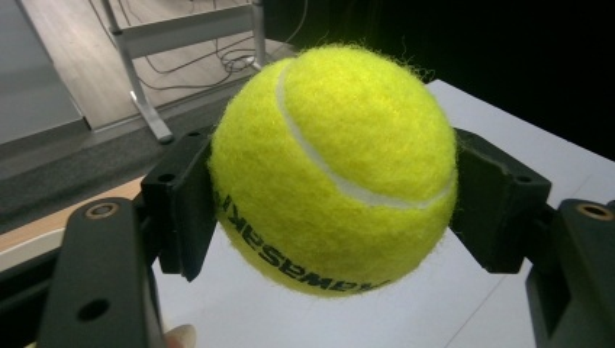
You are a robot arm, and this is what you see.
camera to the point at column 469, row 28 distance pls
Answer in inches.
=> Approx. 45.5 in.
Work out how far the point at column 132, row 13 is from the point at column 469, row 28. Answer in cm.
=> Approx. 262.4 cm.
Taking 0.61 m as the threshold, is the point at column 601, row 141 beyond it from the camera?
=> Yes.
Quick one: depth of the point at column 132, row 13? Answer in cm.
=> Approx. 259.2 cm.
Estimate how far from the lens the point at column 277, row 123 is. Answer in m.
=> Approx. 0.073 m.
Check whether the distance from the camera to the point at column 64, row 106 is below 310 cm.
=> Yes.
